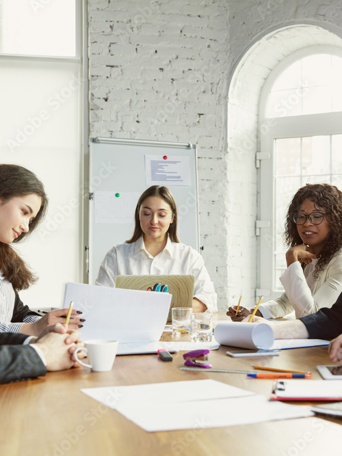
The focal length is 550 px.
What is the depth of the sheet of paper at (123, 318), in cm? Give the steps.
Opposite edges: (62, 305), (167, 317)
Actual size ≈ 31.1 cm
Size in pixels = √((167 - 62)² + (317 - 305)²) = 106 px
Depth = focal length · actual size / size in pixels = 550 · 31.1 / 106 = 161.4 cm
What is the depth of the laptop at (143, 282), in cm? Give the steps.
Opposite edges: (114, 285), (194, 285)
Actual size ≈ 31.5 cm
Size in pixels = 194 - 114 = 80 px
Depth = focal length · actual size / size in pixels = 550 · 31.5 / 80 = 216.6 cm
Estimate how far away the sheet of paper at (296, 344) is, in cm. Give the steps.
Opposite edges: (272, 345), (329, 341)
Actual size ≈ 17.4 cm
Size in pixels = √((329 - 272)² + (345 - 341)²) = 57 px
Depth = focal length · actual size / size in pixels = 550 · 17.4 / 57 = 167.9 cm
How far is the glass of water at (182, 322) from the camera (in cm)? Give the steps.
Opposite edges: (182, 307), (182, 333)
Actual size ≈ 8.8 cm
Size in pixels = 333 - 307 = 26 px
Depth = focal length · actual size / size in pixels = 550 · 8.8 / 26 = 186.2 cm
